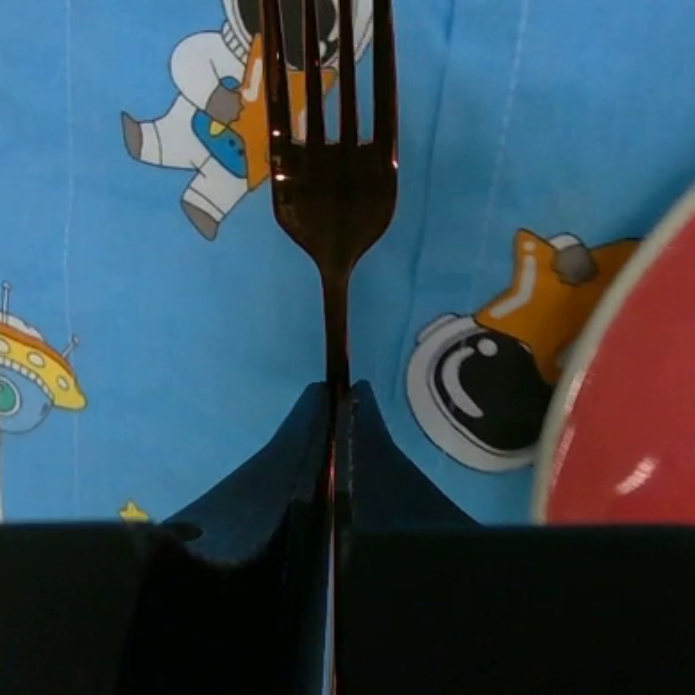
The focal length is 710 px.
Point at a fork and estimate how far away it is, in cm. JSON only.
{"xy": [333, 186], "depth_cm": 14.0}
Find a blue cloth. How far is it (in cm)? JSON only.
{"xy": [602, 25], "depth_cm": 13.3}
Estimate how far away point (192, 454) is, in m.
0.195
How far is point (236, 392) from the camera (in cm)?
18.5
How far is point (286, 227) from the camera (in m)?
0.142
